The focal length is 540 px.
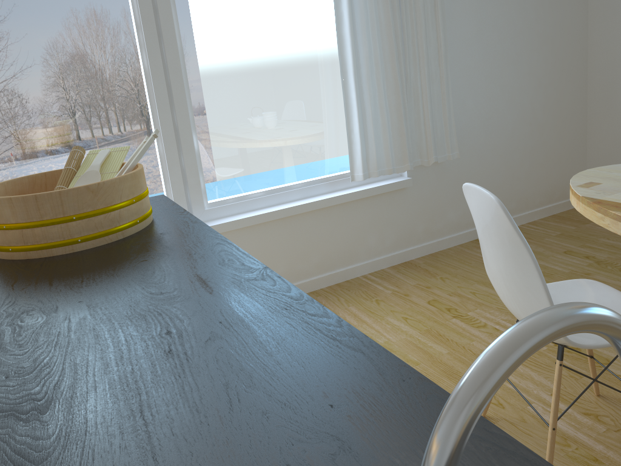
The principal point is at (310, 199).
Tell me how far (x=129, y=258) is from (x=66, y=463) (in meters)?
0.60

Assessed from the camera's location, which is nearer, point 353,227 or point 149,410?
point 149,410

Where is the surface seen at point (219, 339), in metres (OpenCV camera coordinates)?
(-0.12, 0.18, 0.69)

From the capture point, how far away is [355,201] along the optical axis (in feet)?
10.6

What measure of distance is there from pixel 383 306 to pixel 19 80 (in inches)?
81.6

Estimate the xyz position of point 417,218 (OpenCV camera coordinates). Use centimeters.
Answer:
(69, 13, 346)

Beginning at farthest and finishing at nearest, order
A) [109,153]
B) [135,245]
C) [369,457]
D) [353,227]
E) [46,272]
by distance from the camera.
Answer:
[353,227] → [109,153] → [135,245] → [46,272] → [369,457]

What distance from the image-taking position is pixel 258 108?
2.94 metres

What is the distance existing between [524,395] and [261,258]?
4.95 feet

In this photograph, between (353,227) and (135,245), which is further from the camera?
(353,227)

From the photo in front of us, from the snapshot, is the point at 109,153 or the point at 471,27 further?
the point at 471,27

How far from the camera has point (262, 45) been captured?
9.49 ft

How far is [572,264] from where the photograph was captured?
3115 millimetres

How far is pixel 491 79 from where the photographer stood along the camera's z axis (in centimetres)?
356

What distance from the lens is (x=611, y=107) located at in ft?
12.7

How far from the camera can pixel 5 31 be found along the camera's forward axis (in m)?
2.34

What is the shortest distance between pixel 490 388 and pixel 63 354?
0.64 m

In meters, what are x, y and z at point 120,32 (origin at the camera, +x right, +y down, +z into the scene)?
(-0.91, -0.79, 2.56)

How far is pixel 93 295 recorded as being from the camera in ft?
2.94

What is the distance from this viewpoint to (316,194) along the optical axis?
315cm

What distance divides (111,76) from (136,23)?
0.92 ft

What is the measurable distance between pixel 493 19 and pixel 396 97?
99 cm

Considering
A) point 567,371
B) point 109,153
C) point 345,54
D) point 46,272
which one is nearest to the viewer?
point 46,272
